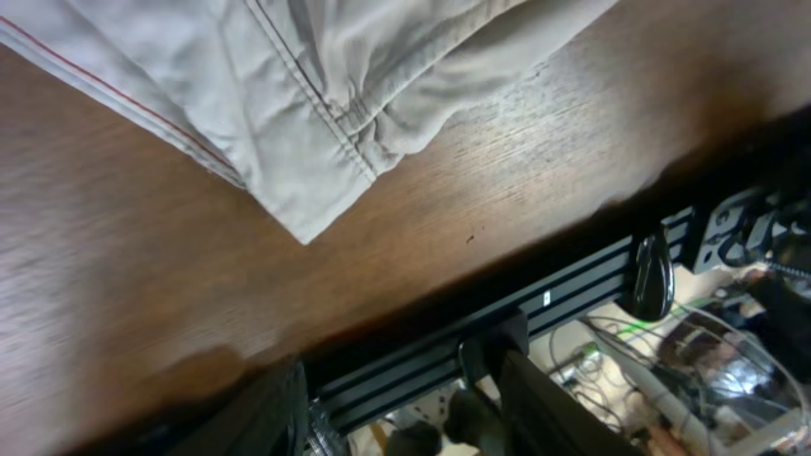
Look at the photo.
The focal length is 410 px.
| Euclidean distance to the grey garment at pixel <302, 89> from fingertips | 0.10 meters. |
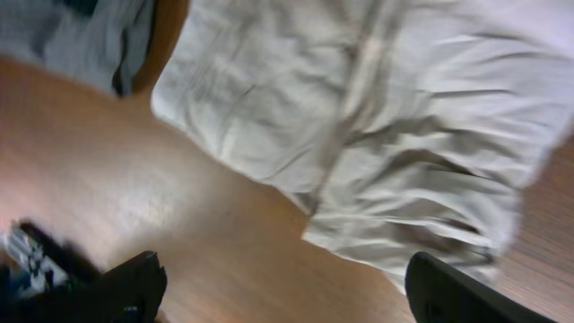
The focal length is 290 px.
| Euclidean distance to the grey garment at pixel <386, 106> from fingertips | 0.18 meters. |
